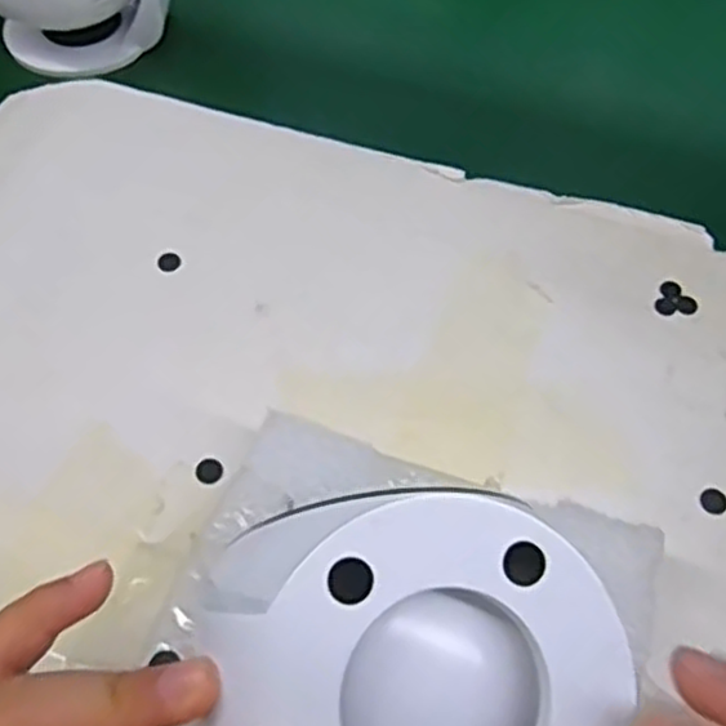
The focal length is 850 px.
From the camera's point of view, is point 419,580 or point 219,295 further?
point 219,295

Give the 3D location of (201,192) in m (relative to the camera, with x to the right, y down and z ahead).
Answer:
(-0.079, -0.085, 0.417)

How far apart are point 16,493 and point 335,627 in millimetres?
199

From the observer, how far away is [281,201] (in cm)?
41.5

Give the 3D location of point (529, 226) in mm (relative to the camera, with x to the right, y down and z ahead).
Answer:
(81, -67, 407)

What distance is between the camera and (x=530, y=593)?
198mm

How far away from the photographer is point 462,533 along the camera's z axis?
19.7cm

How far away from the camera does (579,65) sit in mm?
1291

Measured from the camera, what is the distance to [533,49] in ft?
4.219

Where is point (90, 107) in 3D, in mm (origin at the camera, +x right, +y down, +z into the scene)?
(-142, -134, 441)

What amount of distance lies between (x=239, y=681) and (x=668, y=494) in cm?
21.0

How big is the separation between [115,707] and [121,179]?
0.933 feet

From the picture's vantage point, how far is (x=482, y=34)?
1.286 meters

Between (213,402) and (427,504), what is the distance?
0.598ft

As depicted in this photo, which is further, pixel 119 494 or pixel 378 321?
pixel 378 321

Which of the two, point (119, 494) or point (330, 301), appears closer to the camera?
point (119, 494)

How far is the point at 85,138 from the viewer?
43.0cm

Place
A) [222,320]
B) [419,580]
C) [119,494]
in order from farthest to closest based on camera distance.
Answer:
1. [222,320]
2. [119,494]
3. [419,580]

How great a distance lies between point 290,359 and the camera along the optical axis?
372 millimetres

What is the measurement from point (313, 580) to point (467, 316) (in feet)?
0.690

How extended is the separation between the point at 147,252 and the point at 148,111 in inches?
3.52

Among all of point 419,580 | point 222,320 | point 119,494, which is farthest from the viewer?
point 222,320

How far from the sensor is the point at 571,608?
200 millimetres
